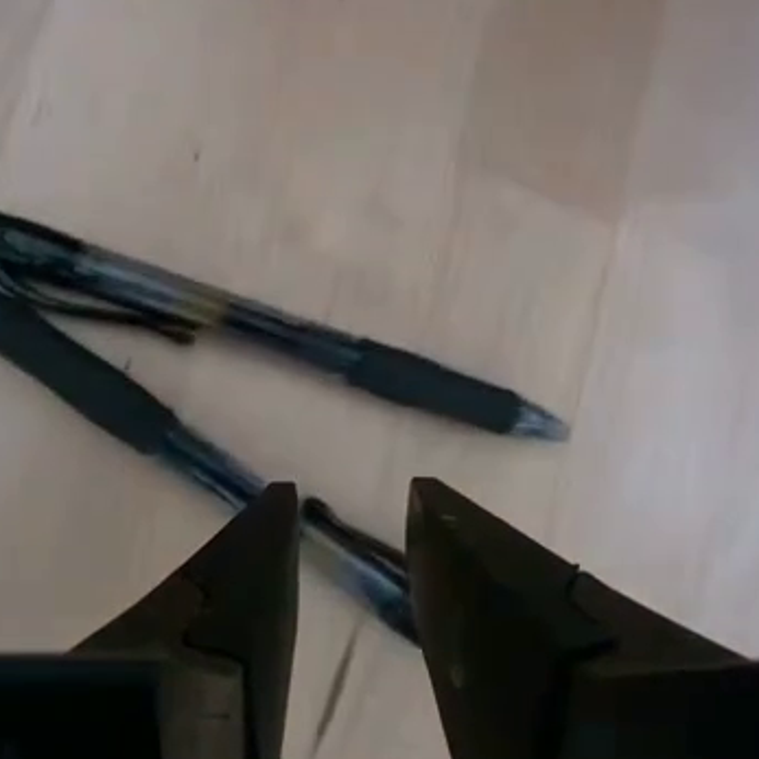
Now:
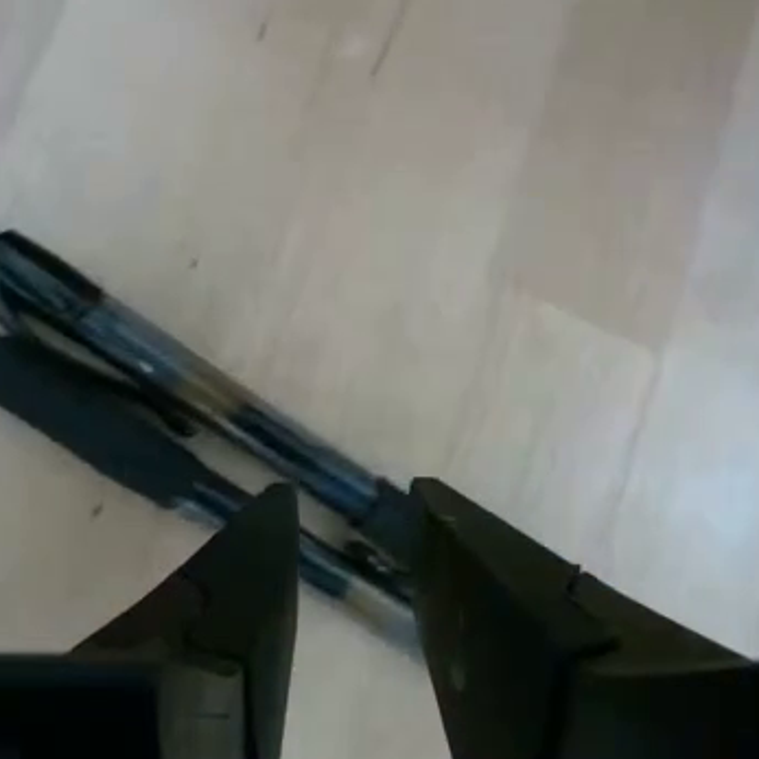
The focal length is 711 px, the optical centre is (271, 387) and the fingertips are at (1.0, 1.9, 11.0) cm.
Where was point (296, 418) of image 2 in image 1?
[280, 308]
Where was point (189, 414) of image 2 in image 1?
[182, 325]
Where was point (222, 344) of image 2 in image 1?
[221, 233]
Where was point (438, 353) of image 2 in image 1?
[411, 232]
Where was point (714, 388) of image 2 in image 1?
[666, 258]
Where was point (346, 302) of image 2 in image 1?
[324, 196]
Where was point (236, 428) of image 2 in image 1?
[226, 326]
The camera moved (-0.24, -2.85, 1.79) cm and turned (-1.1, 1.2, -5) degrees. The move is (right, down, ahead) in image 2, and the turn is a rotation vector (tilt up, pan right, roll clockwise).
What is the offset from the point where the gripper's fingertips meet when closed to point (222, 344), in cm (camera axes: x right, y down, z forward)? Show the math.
Match in image 1: (221, 233)
Lens distortion: small
Without the rotation = (221, 233) rotated by (1.1, -1.2, 5) degrees = (220, 214)
Shift in y = 214 − 344 = -130 px
Pixels from centre = 214 − 387 = -173 px
Depth = (focal length × move down − pixels from centre × move ahead) ÷ shift = (711 × (-2.85) − (-173) × 1.79) ÷ (-130) = (-2026.35 − (-309.67)) ÷ (-130) = -1716.68 ÷ (-130) = 13.2 cm
Right of the camera = (x − centre x) × depth ÷ focal length = (222 − 271) × 13.2 ÷ 711 = -0.9 cm
Down from the camera = (y − centre y) × depth ÷ focal length = (344 − 387) × 13.2 ÷ 711 = -0.8 cm
From the fingertips = (right, down, depth) − fingertips = (-0.9, -0.8, 13.2) − (1.0, 1.9, 11.0) = (-1.9, -2.7, 2.2) cm
Between the fingers? no
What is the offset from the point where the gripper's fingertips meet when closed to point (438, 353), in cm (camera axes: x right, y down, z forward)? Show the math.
Match in image 1: (411, 232)
Lens distortion: small
Without the rotation = (411, 232) rotated by (1.1, -1.2, 5) degrees = (410, 230)
Shift in y = 230 − 353 = -123 px
Pixels from centre = 230 − 387 = -157 px
Depth = (focal length × move down − pixels from centre × move ahead) ÷ shift = (711 × (-2.85) − (-157) × 1.79) ÷ (-123) = (-2026.35 − (-281.03)) ÷ (-123) = -1745.32 ÷ (-123) = 14.2 cm
Right of the camera = (x − centre x) × depth ÷ focal length = (438 − 271) × 14.2 ÷ 711 = 3.3 cm
Down from the camera = (y − centre y) × depth ÷ focal length = (353 − 387) × 14.2 ÷ 711 = -0.7 cm
From the fingertips = (right, down, depth) − fingertips = (3.3, -0.7, 14.2) − (1.0, 1.9, 11.0) = (2.3, -2.6, 3.2) cm
Between the fingers? no
